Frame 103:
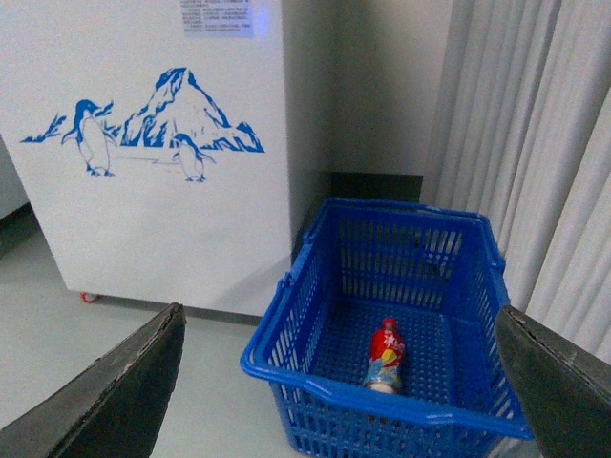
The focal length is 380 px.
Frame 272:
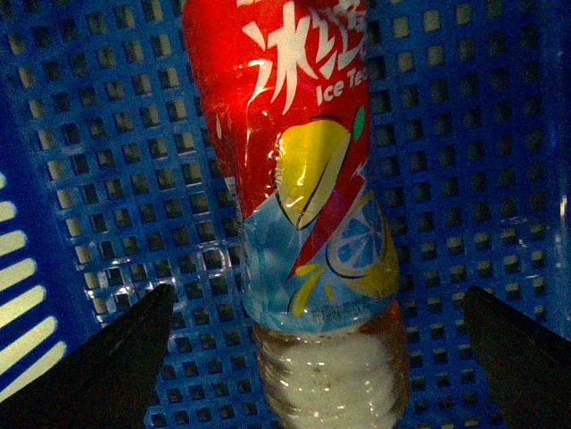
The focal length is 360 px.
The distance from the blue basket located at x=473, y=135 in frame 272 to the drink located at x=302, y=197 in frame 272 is 9.8 cm.
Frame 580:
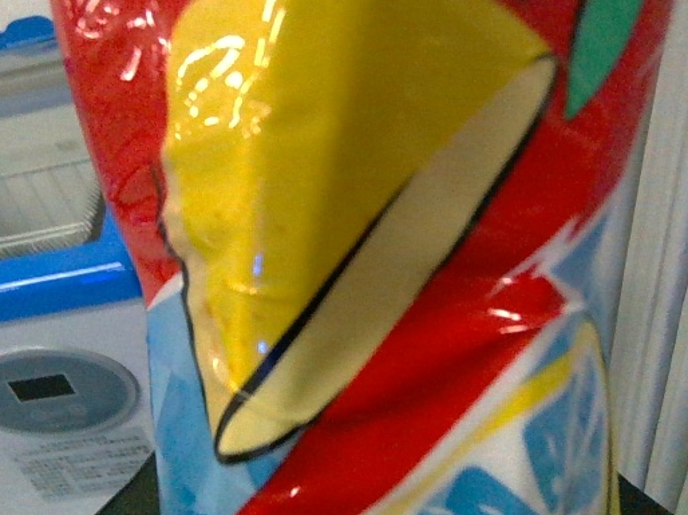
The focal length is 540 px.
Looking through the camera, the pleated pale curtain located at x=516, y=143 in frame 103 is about 63.2 cm away.
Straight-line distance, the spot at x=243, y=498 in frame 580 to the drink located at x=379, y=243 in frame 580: 3.5 cm.
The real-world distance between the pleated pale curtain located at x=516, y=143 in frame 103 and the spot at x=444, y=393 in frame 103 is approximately 44.9 cm.
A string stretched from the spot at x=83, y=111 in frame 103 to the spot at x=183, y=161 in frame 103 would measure 17.0 cm.
